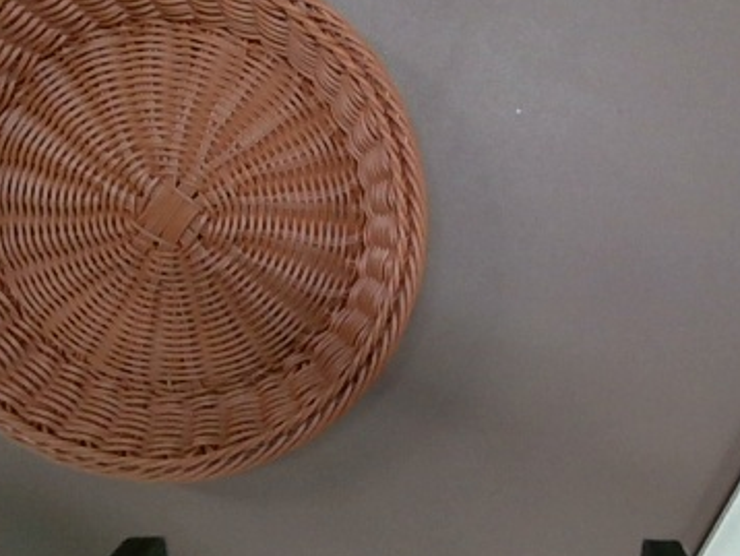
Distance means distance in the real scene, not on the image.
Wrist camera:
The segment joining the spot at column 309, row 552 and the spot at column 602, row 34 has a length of 374 mm.
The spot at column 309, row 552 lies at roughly 525 mm from the camera.
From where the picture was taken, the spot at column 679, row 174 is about 476 mm away.
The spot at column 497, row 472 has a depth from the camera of 511 mm.
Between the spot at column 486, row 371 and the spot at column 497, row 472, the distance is 68 mm.
